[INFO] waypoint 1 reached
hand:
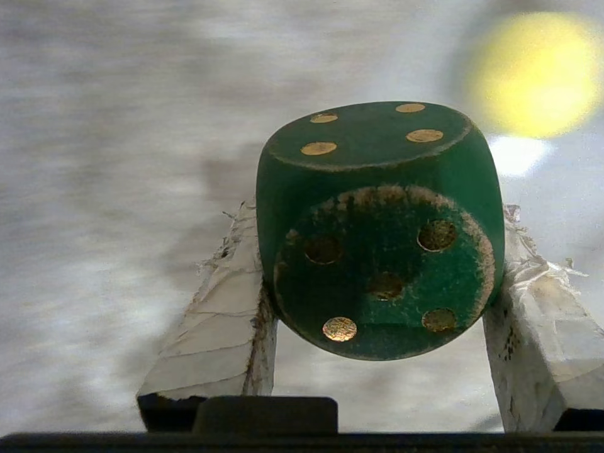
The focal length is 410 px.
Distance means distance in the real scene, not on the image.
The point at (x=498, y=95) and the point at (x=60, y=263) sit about 30.7 cm from each other.
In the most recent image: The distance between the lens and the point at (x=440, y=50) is 23.9 cm.
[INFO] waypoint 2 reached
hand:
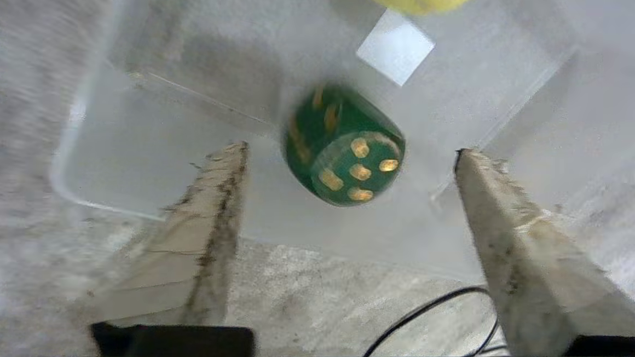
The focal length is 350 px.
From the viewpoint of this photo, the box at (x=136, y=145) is 19.2 cm away.
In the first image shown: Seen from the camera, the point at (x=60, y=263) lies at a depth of 28.4 cm.
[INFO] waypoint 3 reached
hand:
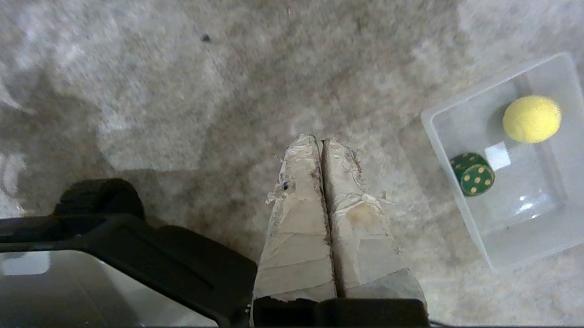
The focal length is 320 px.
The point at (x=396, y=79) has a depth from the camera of 46.8 cm.
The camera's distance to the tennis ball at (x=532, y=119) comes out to 41.9 cm.
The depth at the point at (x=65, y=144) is 53.1 cm.
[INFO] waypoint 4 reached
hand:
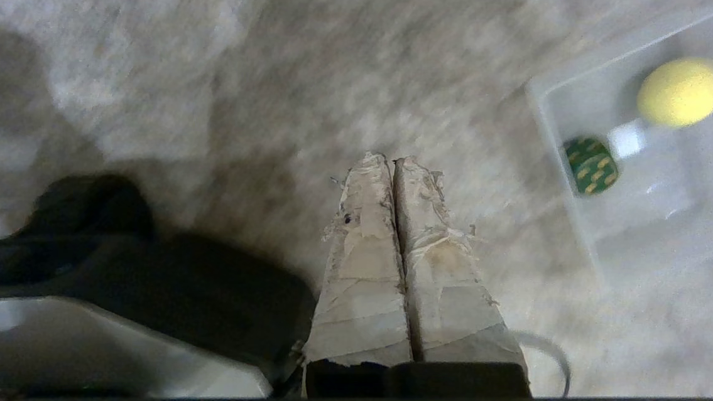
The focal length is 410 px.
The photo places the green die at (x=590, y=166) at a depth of 42.5 cm.
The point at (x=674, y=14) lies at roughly 40.3 cm from the camera.
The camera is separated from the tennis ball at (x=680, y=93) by 38.5 cm.
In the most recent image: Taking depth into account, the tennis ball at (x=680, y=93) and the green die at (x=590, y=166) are 10.1 cm apart.
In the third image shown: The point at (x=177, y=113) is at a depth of 50.3 cm.
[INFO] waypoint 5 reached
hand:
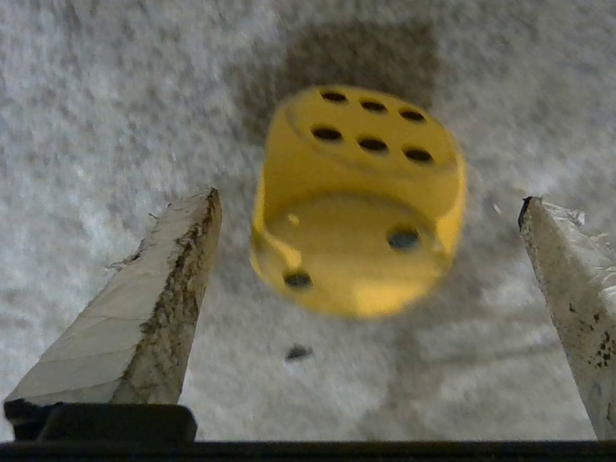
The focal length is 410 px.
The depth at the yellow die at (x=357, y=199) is 9.6 cm.
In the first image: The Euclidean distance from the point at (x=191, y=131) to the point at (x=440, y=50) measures 15.6 cm.
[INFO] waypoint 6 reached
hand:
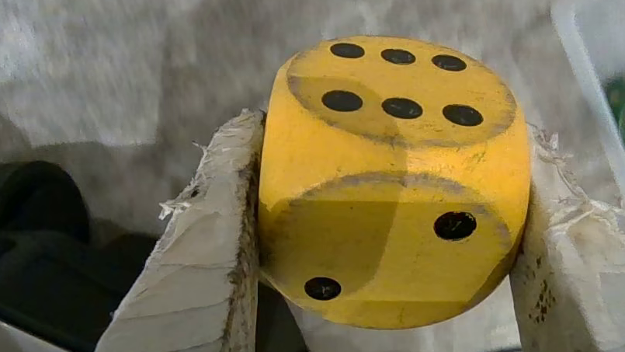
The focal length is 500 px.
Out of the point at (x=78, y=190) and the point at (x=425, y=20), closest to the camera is the point at (x=425, y=20).
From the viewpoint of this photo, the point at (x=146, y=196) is 53.1 cm away.
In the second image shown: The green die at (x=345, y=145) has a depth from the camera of 17.4 cm.
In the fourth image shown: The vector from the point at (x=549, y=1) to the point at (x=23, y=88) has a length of 58.1 cm.
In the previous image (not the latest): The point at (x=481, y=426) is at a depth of 25.9 cm.
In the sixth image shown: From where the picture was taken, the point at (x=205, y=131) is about 49.5 cm away.
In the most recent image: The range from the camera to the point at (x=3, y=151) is 52.4 cm.
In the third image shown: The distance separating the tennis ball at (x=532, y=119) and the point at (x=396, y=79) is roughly 18.3 cm.
